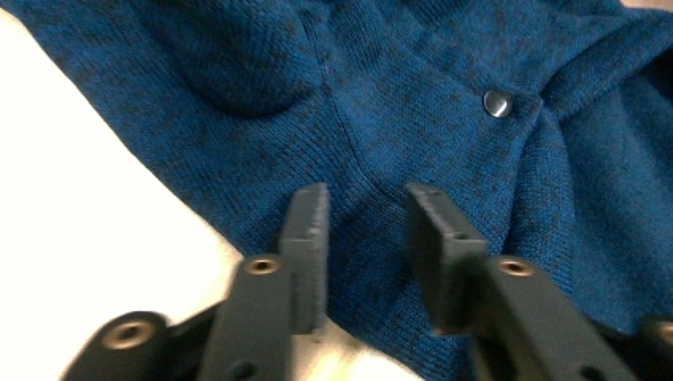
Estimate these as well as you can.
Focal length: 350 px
What's the camera's distance to the spot at pixel (413, 67) (inches)?
4.8 in
What's the as-the-crow-flies distance from the snap button @ (496, 103) to the spot at pixel (426, 132) (inches)?
1.4 in
Identify whichever of the snap button @ (496, 103) and the spot at pixel (289, 172) lies farther from the camera.
the snap button @ (496, 103)
Estimate the camera's range to the spot at pixel (175, 196). Report lengths in inches.
4.5 in
What depth does the camera see the spot at pixel (137, 256) at (inches)?
4.2 in
What depth does the camera see the spot at pixel (21, 135) at (inches)?
4.4 in
is the spot at pixel (326, 84) further away than 5 in from cam
no
